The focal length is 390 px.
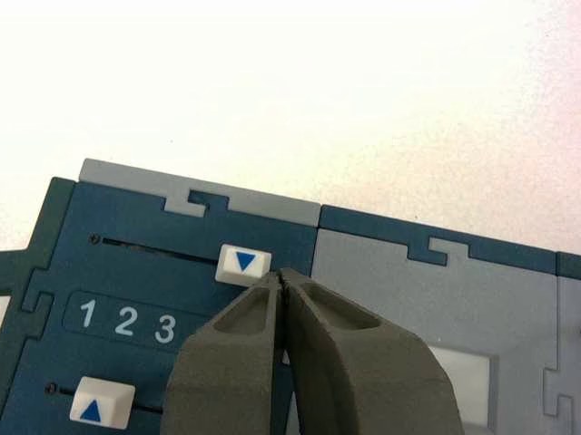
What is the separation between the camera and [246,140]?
0.260 metres

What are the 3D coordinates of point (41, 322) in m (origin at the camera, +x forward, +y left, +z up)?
(0.136, 0.092, -0.039)

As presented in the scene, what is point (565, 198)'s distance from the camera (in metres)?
0.280

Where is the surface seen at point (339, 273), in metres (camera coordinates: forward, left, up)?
(0.157, -0.019, -0.022)

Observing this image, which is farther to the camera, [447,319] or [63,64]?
[63,64]

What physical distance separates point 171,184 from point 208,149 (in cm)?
10.3

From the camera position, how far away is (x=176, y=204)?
0.155 meters

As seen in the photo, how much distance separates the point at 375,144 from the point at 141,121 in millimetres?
158

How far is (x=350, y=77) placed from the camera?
0.283 meters

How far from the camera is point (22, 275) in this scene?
139 millimetres

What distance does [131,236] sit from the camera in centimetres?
14.9

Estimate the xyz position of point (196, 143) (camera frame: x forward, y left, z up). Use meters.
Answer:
(0.255, 0.062, 0.049)

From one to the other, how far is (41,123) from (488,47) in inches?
12.66

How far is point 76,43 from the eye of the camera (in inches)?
10.33

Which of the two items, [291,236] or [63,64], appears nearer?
[291,236]

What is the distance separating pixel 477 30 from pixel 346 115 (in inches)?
4.99

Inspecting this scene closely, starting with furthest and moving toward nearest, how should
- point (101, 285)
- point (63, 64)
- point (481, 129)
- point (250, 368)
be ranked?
1. point (481, 129)
2. point (63, 64)
3. point (101, 285)
4. point (250, 368)

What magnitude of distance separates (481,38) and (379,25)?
7.7 centimetres

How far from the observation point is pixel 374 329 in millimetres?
91

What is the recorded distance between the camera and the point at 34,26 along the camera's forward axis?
0.262 metres

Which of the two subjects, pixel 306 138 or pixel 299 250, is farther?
pixel 306 138

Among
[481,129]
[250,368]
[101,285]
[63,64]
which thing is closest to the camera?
[250,368]
